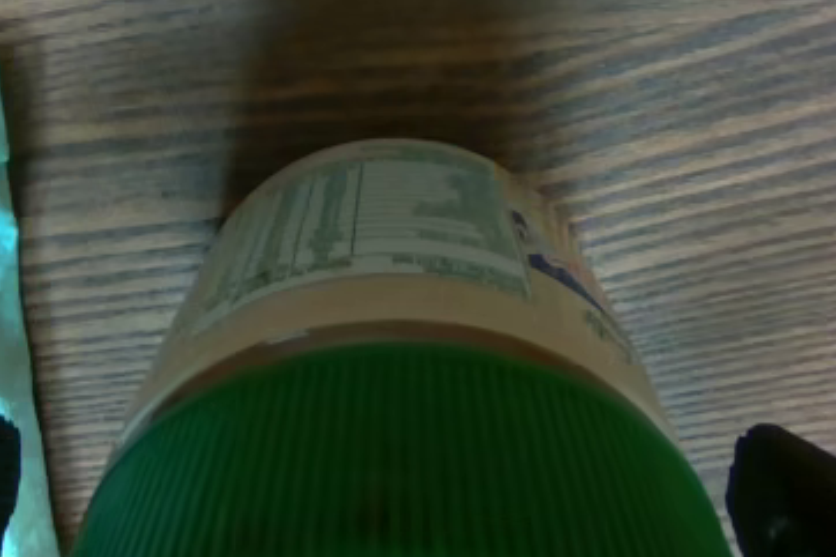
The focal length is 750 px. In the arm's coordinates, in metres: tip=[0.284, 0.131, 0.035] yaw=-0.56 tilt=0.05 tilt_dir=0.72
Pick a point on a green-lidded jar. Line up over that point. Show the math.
Green-lidded jar: at (396, 444)
Spot straight below the gripper: (374, 290)
Error right in the image ≈ 0.002 m
Error up in the image ≈ 0.029 m (measured in the arm's xy plane; from this camera angle, the point appears below the landing spot)
Image right, in the arm's axes = (cos(yaw), sin(yaw)) = (cos(-0.56), sin(-0.56)) = (0.847, -0.531)
Image up, in the arm's axes = (-sin(yaw), cos(yaw)) = (0.531, 0.847)
Move = error right × image right + error up × image up = 0.002 × (0.847, -0.531) + 0.029 × (0.531, 0.847) = (0.017, 0.024) m
Goal = tip + move = (0.284, 0.131) + (0.017, 0.024) = (0.301, 0.155) m
Distance to move = √(0.017² + 0.024²) = 0.029 m
Lined up to begin with (within 0.02 m)? 0.029 ≥ 0.02, so no
